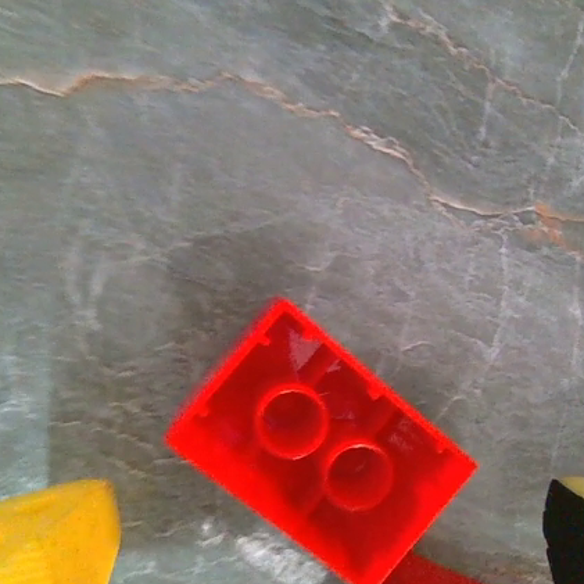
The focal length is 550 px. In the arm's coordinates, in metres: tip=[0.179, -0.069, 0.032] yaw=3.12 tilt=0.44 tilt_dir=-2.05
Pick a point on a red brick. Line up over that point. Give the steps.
Red brick: at (322, 444)
Where the gripper would land: (315, 487)
Error right in the picture ~ 0.001 m
Error up in the picture ~ 0.008 m
Picture right, in the arm's axes = (cos(yaw), sin(yaw)) = (cos(3.12), sin(3.12)) = (-1.000, 0.022)
Picture up, in the arm's axes = (-sin(yaw), cos(yaw)) = (-0.022, -1.000)
Move = error right * picture right + error up * picture up = 0.001 * (-1.000, 0.022) + 0.008 * (-0.022, -1.000) = (-0.001, -0.008) m
New position = tip + move = (0.179, -0.069) + (-0.001, -0.008) = (0.178, -0.077) m
Distance to move = sqrt((-0.001)**2 + (-0.008)**2) = 0.008 m
Lined up to begin with (within 0.02 m)? 0.008 < 0.02, so yes
